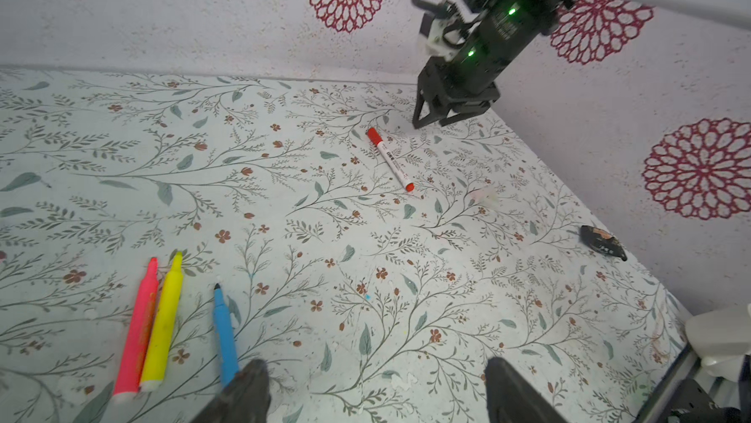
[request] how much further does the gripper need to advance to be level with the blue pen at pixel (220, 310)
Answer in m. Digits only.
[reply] 0.148
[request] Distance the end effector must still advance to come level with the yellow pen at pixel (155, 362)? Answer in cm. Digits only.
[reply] 10.0
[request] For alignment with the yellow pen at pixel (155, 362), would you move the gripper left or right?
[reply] left
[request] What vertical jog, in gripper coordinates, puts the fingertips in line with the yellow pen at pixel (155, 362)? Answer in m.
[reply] down: 0.126
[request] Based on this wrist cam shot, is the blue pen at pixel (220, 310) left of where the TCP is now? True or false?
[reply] true
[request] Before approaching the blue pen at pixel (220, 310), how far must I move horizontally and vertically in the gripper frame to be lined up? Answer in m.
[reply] left: 0.154 / down: 0.117
